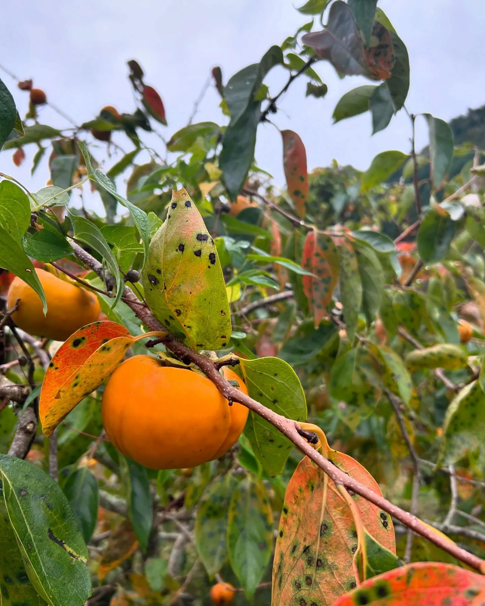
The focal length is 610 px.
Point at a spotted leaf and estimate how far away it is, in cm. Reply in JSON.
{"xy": [187, 278], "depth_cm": 30.8}
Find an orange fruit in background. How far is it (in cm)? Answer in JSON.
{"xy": [169, 414], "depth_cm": 30.8}
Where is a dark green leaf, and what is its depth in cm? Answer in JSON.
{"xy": [111, 190], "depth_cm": 31.1}
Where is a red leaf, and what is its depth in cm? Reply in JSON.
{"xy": [322, 269], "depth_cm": 65.9}
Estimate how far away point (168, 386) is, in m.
0.31
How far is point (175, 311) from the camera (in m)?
0.32
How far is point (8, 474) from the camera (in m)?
0.33
